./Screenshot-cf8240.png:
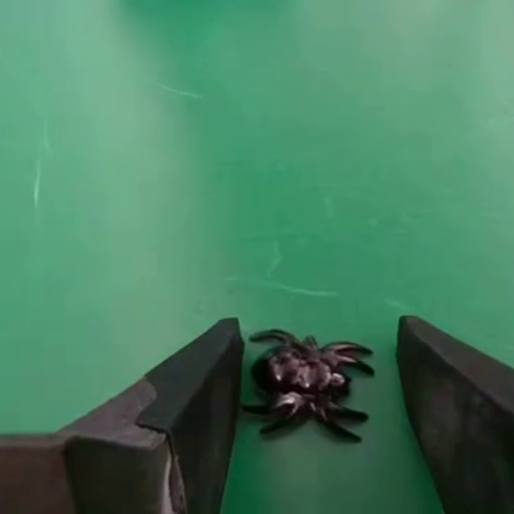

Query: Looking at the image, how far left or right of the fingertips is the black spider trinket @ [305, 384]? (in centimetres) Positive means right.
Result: -0.4
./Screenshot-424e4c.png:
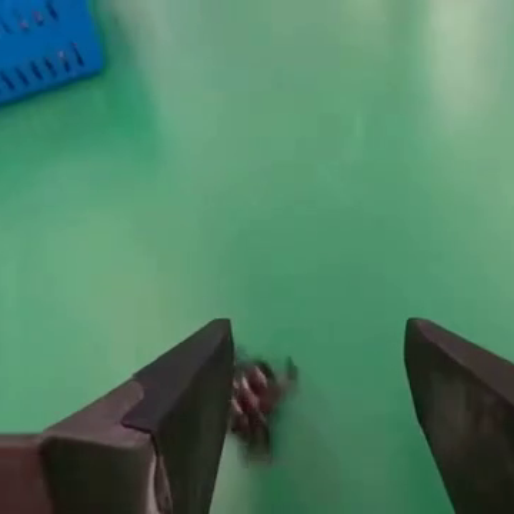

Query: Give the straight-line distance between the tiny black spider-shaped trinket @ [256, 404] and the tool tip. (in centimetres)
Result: 3.5
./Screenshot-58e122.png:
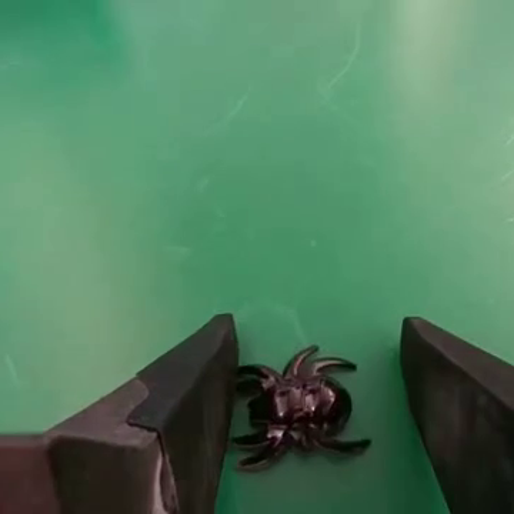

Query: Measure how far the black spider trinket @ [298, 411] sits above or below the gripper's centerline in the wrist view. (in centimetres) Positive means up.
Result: -1.0
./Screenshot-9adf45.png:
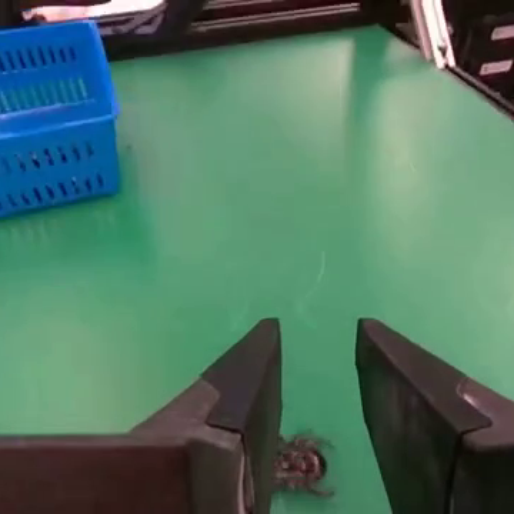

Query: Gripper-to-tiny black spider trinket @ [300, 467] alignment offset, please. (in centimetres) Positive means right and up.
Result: -0.1, -7.9
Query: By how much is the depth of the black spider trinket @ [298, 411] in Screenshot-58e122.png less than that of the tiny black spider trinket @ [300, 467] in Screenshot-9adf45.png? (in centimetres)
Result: 7.6
